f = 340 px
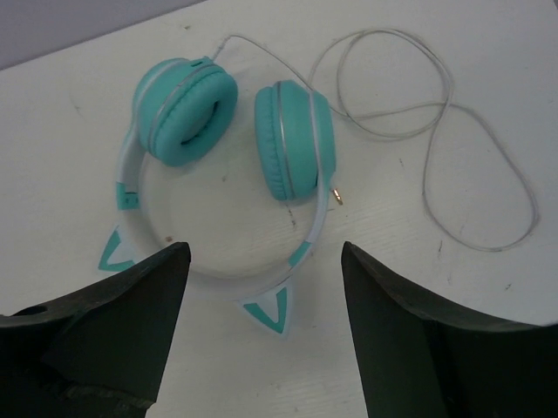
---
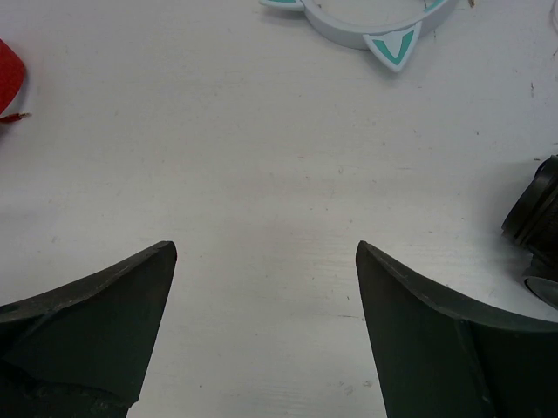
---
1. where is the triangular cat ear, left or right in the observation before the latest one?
left
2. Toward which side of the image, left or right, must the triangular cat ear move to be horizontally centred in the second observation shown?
left
